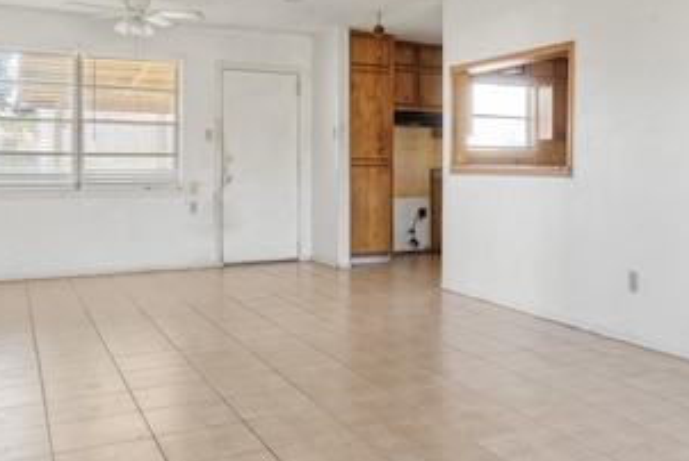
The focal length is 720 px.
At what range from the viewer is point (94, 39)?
7.59 m

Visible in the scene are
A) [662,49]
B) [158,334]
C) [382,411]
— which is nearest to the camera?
[382,411]

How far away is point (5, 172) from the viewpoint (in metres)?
7.47

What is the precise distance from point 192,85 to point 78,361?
422 centimetres

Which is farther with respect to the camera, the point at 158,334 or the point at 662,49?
the point at 158,334

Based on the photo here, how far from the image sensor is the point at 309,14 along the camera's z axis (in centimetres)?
728

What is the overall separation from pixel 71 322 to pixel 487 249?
3.11m

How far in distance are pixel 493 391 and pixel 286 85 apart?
5.62 m

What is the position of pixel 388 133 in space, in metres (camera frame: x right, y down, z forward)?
(0.53, -1.11, 8.13)

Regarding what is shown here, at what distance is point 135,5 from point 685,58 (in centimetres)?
466

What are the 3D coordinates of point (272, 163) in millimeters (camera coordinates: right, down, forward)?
(-775, -785, 8417)

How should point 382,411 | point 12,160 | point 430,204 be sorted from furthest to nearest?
point 430,204 → point 12,160 → point 382,411

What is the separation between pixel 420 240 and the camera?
923 cm

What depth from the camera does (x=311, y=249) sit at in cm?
871

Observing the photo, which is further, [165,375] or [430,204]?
[430,204]

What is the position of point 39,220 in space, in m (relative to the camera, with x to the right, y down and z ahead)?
(-2.88, -0.13, 7.57)

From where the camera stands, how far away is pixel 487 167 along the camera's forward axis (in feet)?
19.1

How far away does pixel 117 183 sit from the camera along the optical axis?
784 centimetres

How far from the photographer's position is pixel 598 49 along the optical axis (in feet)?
14.8

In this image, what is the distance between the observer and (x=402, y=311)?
5.56 metres

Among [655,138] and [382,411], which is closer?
[382,411]

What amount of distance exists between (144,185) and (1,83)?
1599 mm

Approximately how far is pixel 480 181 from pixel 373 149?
2.34 m
